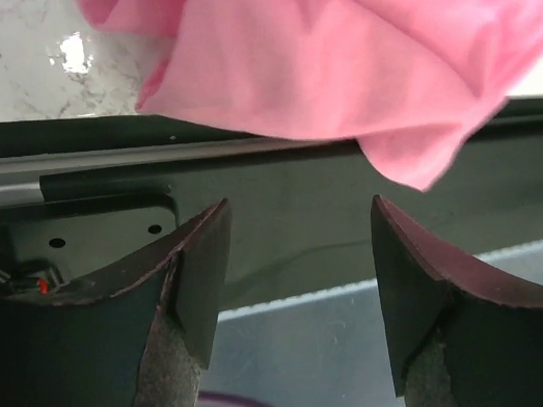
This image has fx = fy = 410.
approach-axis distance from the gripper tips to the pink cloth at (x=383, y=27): 2.8 in.
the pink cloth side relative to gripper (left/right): Right.
